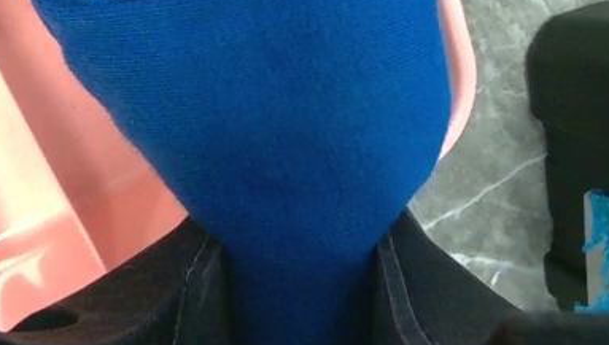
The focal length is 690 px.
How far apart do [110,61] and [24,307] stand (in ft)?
0.640

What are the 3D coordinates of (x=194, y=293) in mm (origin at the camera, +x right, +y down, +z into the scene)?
(-13, 14, 86)

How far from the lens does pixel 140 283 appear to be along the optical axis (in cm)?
8.8

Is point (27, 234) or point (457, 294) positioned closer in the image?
point (457, 294)

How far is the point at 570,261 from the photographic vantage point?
1.163 ft

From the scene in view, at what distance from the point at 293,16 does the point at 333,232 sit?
3.4cm

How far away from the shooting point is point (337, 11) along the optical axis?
8.8 cm

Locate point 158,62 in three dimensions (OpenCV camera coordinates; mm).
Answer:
(-19, -15, 91)

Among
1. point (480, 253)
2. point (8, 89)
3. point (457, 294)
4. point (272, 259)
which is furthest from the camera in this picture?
point (480, 253)

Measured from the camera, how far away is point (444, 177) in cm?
32.6

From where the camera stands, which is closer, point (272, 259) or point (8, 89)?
point (272, 259)

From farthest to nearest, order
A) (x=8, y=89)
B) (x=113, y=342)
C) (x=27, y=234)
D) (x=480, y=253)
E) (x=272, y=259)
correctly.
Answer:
(x=480, y=253)
(x=27, y=234)
(x=8, y=89)
(x=272, y=259)
(x=113, y=342)

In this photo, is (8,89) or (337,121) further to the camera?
(8,89)

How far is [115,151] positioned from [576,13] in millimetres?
217

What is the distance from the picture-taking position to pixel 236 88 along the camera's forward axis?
3.63 inches

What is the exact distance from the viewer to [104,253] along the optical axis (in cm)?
26.5

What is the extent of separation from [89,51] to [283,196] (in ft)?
0.110

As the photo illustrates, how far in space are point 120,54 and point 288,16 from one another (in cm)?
2.3

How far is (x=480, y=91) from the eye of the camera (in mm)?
321

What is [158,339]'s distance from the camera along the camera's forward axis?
7.0 centimetres

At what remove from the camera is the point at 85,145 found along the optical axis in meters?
0.252

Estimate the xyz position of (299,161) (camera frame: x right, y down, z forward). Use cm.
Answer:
(-0.1, -0.2, 9.8)

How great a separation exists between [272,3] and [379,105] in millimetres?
21
